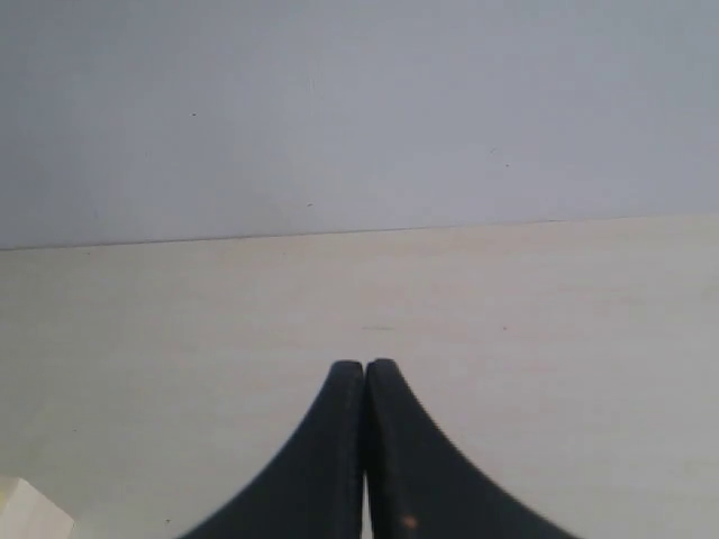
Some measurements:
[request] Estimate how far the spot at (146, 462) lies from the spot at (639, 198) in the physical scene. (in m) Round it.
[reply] about 0.54 metres
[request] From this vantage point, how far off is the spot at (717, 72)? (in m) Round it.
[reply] about 0.48 metres
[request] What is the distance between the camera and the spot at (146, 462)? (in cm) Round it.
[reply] about 47 centimetres
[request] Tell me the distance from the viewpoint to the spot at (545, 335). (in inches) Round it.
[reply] about 20 inches
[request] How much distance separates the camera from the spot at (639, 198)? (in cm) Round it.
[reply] about 59 centimetres
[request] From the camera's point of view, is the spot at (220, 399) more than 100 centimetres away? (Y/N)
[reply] N
